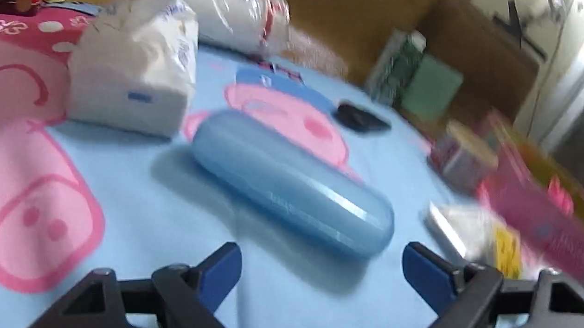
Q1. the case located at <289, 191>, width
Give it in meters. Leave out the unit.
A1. 0.049

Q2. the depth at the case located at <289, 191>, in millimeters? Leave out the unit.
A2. 199

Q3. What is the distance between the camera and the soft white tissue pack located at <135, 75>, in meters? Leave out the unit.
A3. 0.176

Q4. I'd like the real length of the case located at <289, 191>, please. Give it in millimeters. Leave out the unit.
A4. 138

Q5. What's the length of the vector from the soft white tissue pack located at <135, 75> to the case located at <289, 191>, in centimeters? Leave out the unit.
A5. 11.6

